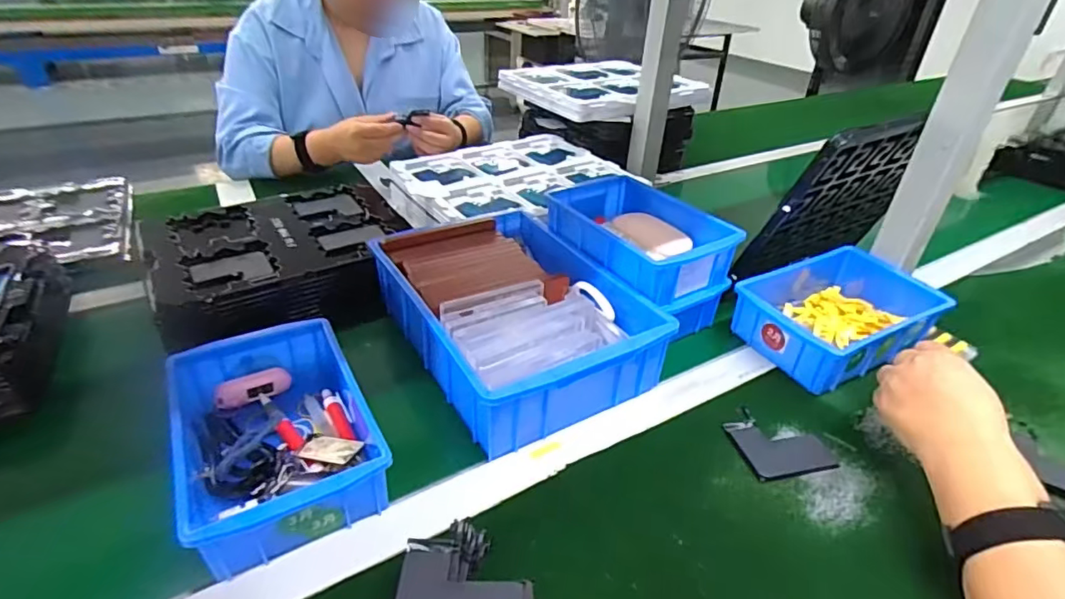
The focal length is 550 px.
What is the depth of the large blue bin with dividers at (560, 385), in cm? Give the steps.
Edges: (458, 415), (675, 319)
True size ≈ 24.5 cm
Apparent size = sqrt((675 - 458)^2 + (415 - 319)^2) = 237 px
Distance from the camera = focal length * true size / apparent size = 550 * 24.5 / 237 = 56.9 cm
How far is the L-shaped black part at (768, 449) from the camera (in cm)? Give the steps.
Edges: (722, 424), (834, 468)
True size ≈ 11.0 cm
Apparent size = sqrt((834 - 722)^2 + (468 - 424)^2) = 120 px
Distance from the camera = focal length * true size / apparent size = 550 * 11.0 / 120 = 50.4 cm
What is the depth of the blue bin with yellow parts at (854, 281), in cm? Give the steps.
Edges: (757, 352), (939, 290)
True size ≈ 21.4 cm
Apparent size = sqrt((939 - 757)^2 + (352 - 290)^2) = 192 px
Distance from the camera = focal length * true size / apparent size = 550 * 21.4 / 192 = 61.3 cm
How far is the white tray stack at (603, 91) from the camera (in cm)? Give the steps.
Edges: (512, 95), (706, 83)
True size ≈ 37.6 cm
Apparent size = sqrt((706 - 512)^2 + (95 - 83)^2) = 194 px
Distance from the camera = focal length * true size / apparent size = 550 * 37.6 / 194 = 106.6 cm
